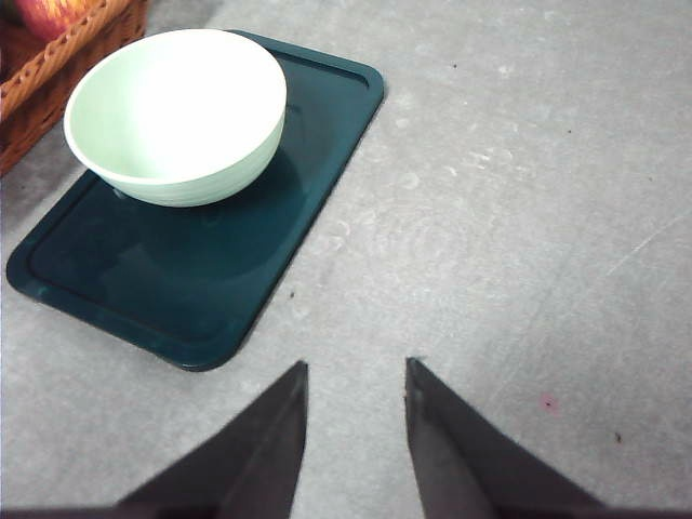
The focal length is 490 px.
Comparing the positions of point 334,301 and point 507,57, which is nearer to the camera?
point 334,301

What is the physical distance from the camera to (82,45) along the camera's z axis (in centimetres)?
34.2

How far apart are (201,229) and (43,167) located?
5.42 inches

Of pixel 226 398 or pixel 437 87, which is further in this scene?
pixel 437 87

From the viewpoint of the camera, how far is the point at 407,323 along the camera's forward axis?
11.41 inches

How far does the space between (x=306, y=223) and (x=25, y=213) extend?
194 millimetres

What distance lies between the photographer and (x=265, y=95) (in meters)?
0.32

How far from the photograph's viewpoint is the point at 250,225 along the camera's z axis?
322 mm

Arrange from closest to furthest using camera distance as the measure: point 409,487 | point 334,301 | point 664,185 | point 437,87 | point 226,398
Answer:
1. point 409,487
2. point 226,398
3. point 334,301
4. point 664,185
5. point 437,87

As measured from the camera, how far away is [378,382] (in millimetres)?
273

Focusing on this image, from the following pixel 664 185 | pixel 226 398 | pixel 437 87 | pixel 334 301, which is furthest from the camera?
pixel 437 87

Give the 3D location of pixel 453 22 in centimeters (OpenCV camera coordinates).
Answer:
(8.6, -20.7, 43.1)

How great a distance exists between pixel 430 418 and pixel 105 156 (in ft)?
0.94

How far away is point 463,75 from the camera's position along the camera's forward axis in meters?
0.40

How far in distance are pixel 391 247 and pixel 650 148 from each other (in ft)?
0.68

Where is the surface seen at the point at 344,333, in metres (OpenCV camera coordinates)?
(-0.006, 0.044, 0.288)

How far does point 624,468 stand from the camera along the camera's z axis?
24.8 centimetres

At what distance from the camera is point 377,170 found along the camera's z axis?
0.35m

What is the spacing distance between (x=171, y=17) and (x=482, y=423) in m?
0.47

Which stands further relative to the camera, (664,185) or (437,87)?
(437,87)

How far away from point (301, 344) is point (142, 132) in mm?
187

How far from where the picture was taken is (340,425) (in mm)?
261

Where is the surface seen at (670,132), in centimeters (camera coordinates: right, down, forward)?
(23.3, -9.3, 36.3)
